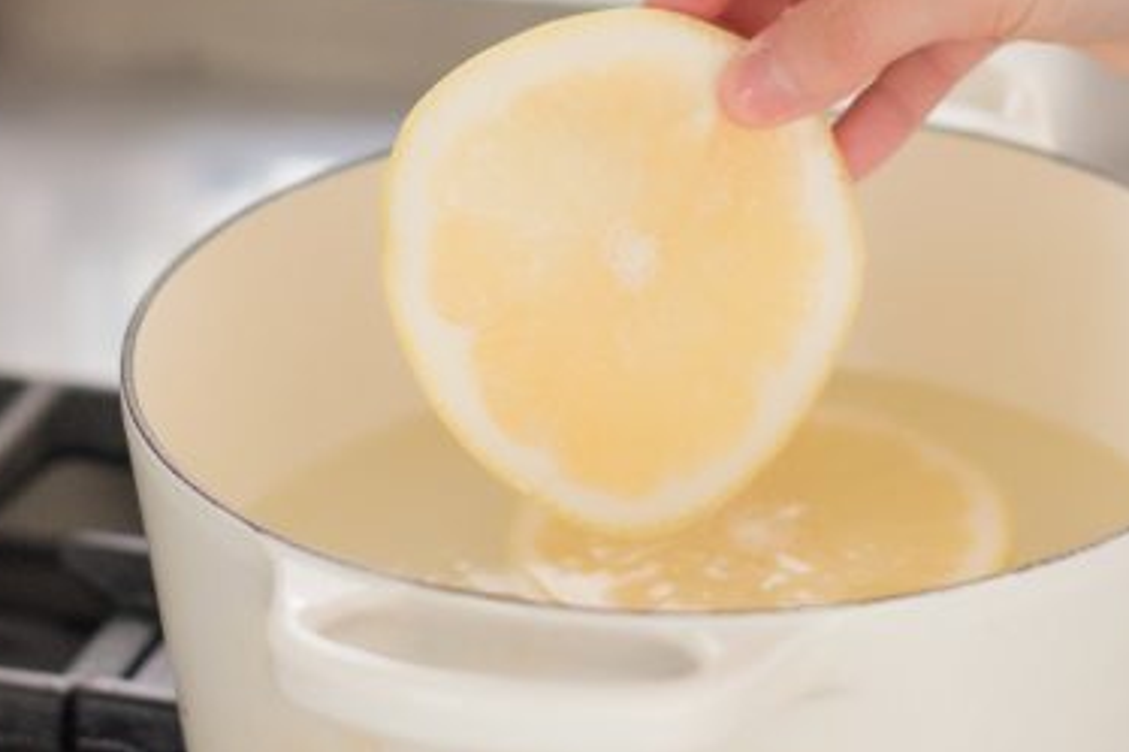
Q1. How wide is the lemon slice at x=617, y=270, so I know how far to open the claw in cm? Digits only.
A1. 9.4

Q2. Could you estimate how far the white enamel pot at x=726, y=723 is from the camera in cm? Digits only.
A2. 103.0

